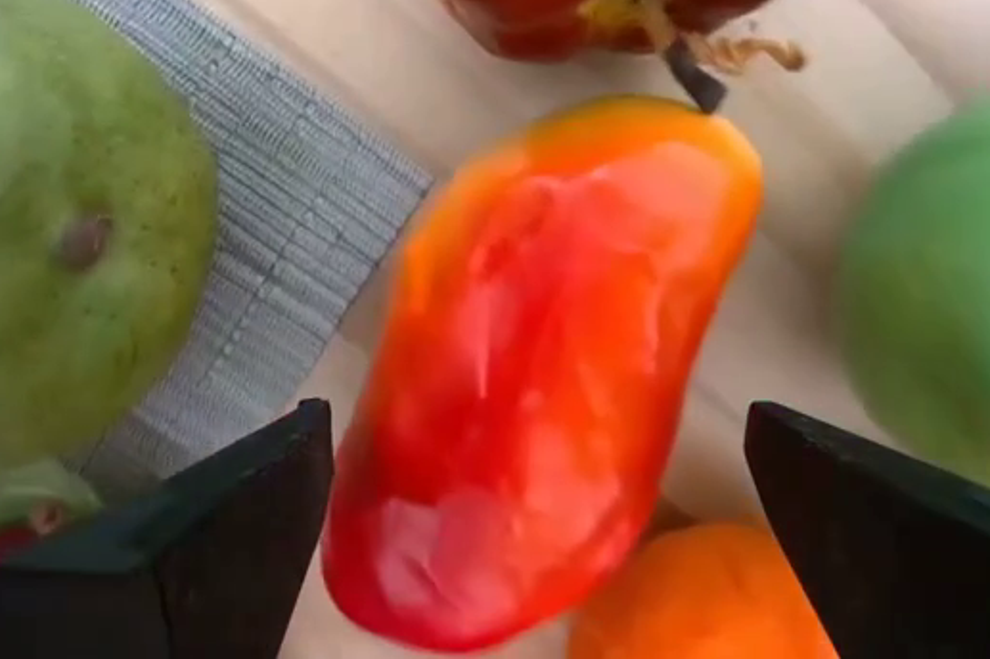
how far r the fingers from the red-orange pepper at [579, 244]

3.7 cm

